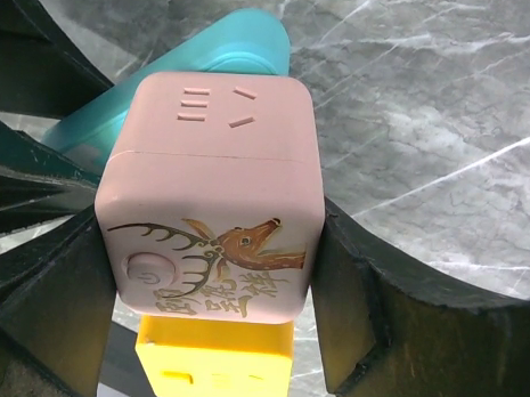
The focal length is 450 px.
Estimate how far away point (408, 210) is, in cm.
26.2
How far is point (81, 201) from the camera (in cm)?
18.4
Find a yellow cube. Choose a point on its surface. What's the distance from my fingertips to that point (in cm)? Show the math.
Where the fingertips would meet: at (213, 200), depth ≈ 14.9 cm
Yellow cube: at (196, 361), depth ≈ 15.9 cm
Ahead = object depth - fingertip depth = 15.9 - 14.9 = 1.0 cm
Right of the fingertips ≈ -0.6 cm
Down from the fingertips ≈ 5.9 cm
Straight-line distance = sqrt(ahead^2 + right^2 + down^2) = sqrt(1.0^2 + (-0.6)^2 + 5.9^2) = 6.0 cm
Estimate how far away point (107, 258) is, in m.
0.124
